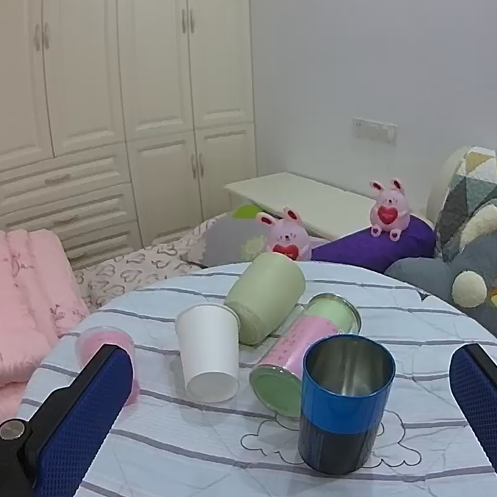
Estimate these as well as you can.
the white paper cup at (204, 328) real width - 5.8 cm
range to the pink cup at (90, 339) - 35.2 cm
the white paper cup at (204, 328) distance from viewpoint - 37.5 cm
